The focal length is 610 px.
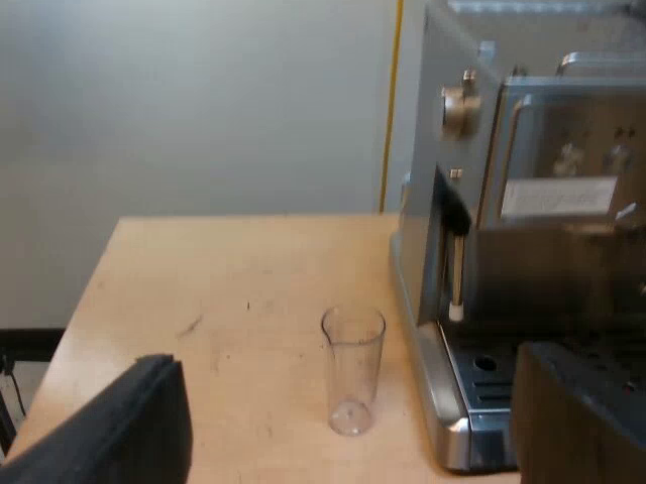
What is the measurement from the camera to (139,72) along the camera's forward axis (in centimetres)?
117.0

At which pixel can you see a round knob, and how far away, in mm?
(461,106), 416 mm

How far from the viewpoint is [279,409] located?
0.55 meters

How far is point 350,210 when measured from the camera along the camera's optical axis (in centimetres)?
136.3

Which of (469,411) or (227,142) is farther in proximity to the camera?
(227,142)

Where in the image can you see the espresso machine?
(525, 233)

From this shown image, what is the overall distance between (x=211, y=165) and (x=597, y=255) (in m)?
0.91

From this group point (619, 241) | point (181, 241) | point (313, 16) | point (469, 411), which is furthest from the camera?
point (313, 16)

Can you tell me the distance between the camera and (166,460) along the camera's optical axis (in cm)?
10.6

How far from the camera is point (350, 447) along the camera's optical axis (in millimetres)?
521

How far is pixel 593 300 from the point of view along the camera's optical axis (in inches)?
22.61

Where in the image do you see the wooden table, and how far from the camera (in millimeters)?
[222,292], 699 millimeters

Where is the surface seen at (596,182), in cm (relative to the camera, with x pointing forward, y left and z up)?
(37.5, -16.1, 4.6)

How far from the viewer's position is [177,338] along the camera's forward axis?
2.076 ft

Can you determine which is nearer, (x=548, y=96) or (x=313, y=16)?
(x=548, y=96)

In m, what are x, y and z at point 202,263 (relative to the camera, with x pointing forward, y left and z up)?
(0.747, 0.157, -0.008)

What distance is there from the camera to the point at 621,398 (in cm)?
9.2

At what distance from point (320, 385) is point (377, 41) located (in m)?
0.80

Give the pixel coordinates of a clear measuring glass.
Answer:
(353,370)

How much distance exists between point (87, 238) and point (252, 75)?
0.53m

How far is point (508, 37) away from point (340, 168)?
2.929 feet
